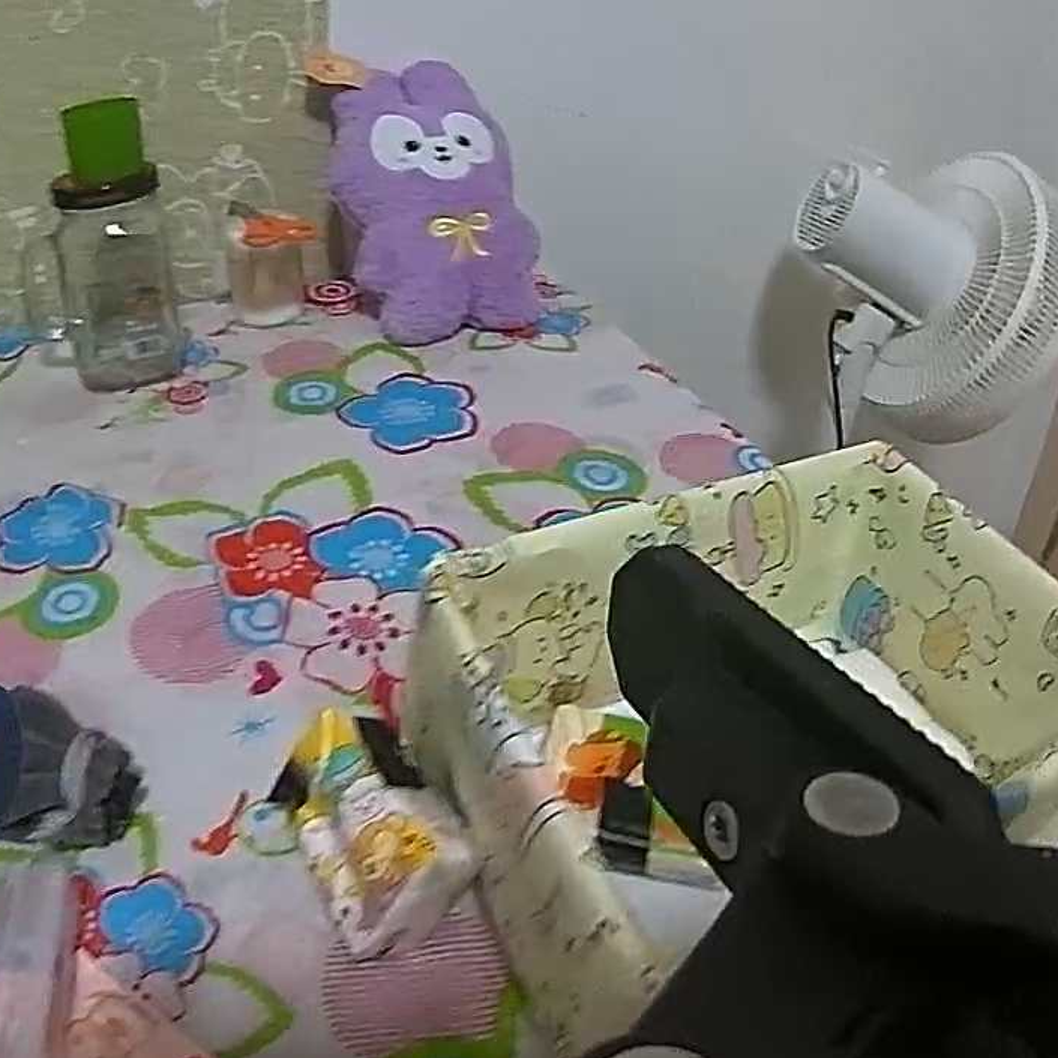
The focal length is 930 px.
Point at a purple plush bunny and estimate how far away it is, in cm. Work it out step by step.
Location: (437, 210)
Edges: (336, 216), (515, 193)
Apparent size = sqrt((515 - 336)^2 + (216 - 193)^2) = 180 px
True size ≈ 12.9 cm
Distance from the camera = focal length * true size / apparent size = 930 * 12.9 / 180 = 66.7 cm
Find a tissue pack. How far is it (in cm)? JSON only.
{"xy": [372, 836], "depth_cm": 25.0}
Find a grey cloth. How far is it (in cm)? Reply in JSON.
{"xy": [75, 781], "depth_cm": 27.9}
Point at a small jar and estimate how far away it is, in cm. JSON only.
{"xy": [267, 266], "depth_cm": 65.0}
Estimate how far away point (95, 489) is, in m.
0.491
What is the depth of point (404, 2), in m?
0.667
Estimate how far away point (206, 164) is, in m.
0.683
